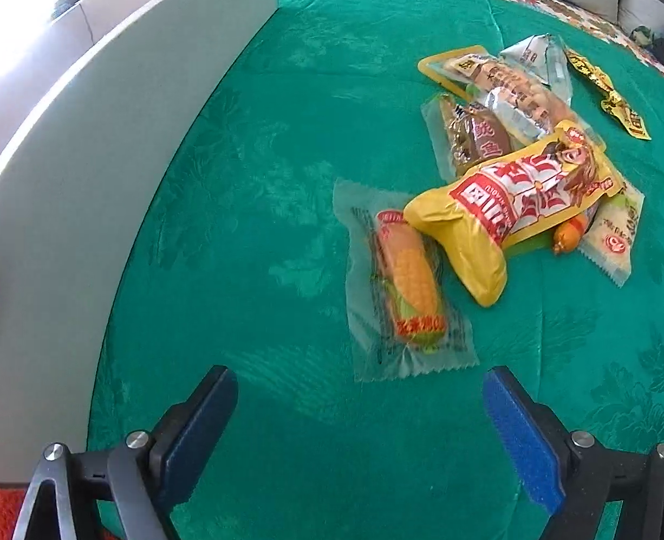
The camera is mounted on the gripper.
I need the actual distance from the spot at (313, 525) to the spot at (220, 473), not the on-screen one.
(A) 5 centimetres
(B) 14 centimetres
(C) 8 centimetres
(A)
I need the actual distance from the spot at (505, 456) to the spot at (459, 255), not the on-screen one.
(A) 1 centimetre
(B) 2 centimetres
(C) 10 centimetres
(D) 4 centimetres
(C)
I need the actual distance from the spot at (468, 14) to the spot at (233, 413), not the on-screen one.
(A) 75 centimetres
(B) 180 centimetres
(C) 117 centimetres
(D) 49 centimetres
(D)
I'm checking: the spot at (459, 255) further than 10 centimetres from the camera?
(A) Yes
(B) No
(A)
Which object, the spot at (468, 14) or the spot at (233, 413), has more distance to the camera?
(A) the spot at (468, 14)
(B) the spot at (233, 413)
(A)
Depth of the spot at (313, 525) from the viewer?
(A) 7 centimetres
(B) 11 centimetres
(B)
